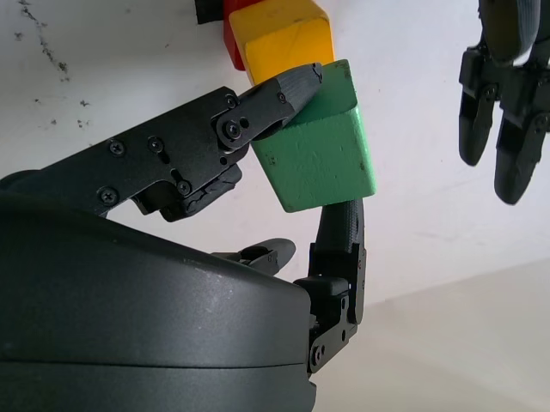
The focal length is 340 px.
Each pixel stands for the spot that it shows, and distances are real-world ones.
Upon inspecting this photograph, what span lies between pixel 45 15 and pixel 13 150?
0.12 m

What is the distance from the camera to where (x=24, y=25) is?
0.22 metres

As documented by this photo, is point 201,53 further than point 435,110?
No

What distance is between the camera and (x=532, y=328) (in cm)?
69.6

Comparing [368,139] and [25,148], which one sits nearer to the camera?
[25,148]

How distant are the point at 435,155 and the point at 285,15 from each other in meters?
0.28

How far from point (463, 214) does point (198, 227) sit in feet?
1.24

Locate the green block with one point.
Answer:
(322, 150)

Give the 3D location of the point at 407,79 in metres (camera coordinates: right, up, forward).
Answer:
(0.117, 0.119, 0.314)

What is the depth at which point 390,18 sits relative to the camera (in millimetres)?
270

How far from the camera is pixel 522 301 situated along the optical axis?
0.71m

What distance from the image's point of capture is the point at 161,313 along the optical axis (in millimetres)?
59

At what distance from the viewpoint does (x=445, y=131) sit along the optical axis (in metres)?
0.37

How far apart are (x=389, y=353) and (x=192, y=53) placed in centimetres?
64.9

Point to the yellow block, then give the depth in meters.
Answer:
[284, 39], 0.170 meters

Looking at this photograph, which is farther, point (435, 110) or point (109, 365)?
point (435, 110)

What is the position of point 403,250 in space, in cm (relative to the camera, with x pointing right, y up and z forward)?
(19.0, -6.8, 52.8)

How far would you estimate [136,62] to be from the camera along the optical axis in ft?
0.82

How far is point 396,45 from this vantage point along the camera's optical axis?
11.35 inches
